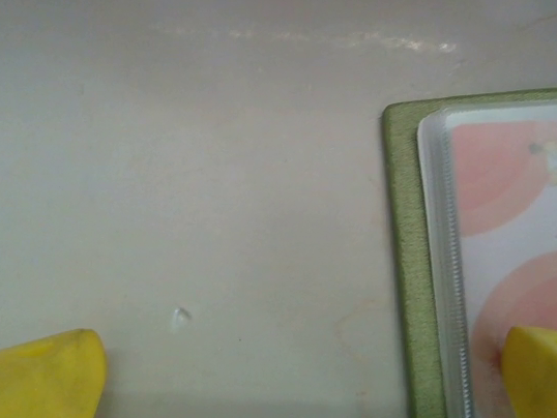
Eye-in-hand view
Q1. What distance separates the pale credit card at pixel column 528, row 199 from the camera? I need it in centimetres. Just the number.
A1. 9.9

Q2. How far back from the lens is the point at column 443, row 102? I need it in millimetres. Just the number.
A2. 110

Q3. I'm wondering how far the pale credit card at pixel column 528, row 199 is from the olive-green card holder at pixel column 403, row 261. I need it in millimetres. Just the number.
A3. 35

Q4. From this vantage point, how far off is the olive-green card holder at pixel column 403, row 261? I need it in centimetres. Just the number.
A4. 10.7

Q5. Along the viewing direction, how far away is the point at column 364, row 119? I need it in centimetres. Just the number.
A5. 11.1

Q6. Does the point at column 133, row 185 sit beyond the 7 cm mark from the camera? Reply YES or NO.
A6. YES

